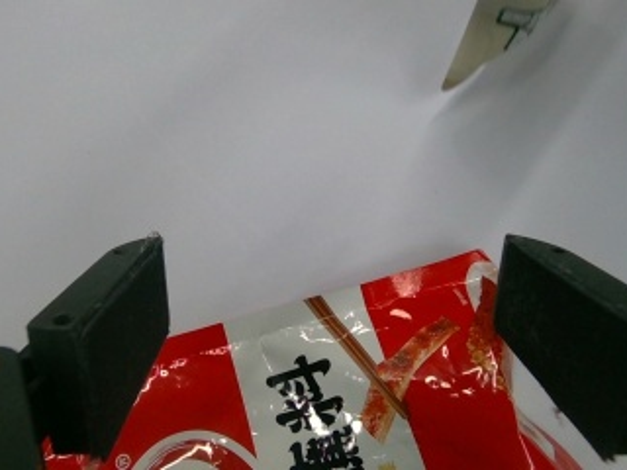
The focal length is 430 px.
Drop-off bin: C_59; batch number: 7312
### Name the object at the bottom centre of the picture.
A red and white food packet

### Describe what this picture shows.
A shiny red and white snack packet with black characters and a picture of chopsticks lies on a white surface between two black gripper fingers, with part of another object at the top right.

### Which has the lower depth value, the surface at (502, 320) or the red pouch at pixel (361, 390)?
the surface at (502, 320)

### From where this photo was taken, how far away is the surface at (424, 443), in cm? Round it. Don't use digits.
fifteen centimetres

### Which is the more faraway one, the surface at (545, 163) or the surface at (202, 294)?
the surface at (545, 163)

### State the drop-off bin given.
C_59

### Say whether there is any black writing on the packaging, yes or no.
Yes, there is

